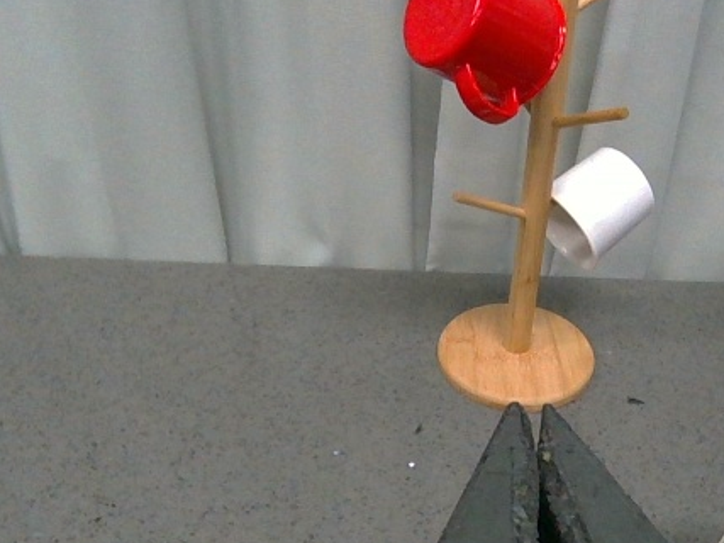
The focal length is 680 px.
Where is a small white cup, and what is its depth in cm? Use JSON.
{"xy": [601, 202], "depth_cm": 49.0}
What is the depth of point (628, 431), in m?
0.511
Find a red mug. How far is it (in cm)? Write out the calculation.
Location: (484, 29)
Endpoints: (407, 3), (553, 72)
Apparent size = sqrt((553 - 407)^2 + (72 - 3)^2) = 161 px
Actual size ≈ 9.4 cm
Depth = focal length * actual size / apparent size = 680 * 9.4 / 161 = 39.7 cm
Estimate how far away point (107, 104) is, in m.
0.587
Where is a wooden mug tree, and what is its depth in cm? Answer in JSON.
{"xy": [516, 345], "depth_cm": 56.0}
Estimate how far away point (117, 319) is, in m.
0.585
